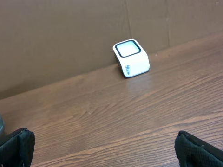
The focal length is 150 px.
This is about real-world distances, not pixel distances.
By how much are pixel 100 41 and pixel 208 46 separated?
0.397 metres

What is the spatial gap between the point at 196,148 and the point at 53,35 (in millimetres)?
596

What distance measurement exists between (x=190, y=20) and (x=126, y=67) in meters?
0.342

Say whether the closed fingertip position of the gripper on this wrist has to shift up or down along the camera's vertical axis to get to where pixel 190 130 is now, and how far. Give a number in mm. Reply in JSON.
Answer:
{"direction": "down", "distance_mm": 52}

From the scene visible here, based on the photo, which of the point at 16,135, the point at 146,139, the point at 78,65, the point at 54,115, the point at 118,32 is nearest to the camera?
the point at 16,135

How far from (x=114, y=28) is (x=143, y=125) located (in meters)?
0.398

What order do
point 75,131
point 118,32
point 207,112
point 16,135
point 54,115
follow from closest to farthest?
point 16,135
point 207,112
point 75,131
point 54,115
point 118,32

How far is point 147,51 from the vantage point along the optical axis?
0.638 metres

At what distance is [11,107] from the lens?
0.526 meters

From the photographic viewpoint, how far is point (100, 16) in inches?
21.69

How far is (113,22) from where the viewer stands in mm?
567

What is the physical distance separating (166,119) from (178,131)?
3.8 centimetres

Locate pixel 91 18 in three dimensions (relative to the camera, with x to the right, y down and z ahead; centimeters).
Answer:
(-7.3, -24.0, 55.0)

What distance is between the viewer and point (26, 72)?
625 mm

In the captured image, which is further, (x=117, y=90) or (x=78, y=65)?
(x=78, y=65)

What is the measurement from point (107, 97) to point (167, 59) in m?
0.273

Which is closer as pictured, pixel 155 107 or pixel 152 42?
pixel 155 107

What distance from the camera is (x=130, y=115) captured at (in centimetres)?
35.2

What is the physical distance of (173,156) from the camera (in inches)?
9.72

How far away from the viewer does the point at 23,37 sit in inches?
21.84

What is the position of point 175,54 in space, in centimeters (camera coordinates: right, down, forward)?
(23.7, -10.7, 56.9)

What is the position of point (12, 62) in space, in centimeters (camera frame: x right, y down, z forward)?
(-41.0, -8.7, 59.8)

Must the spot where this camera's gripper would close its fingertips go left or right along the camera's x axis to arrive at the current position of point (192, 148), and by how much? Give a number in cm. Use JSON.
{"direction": "right", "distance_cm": 4.9}

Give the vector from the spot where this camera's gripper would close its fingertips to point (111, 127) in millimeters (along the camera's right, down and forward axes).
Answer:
(6, 63, 238)

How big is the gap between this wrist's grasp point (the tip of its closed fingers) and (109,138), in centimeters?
22.9

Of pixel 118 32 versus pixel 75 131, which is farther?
pixel 118 32

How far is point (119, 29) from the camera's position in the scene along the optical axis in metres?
0.582
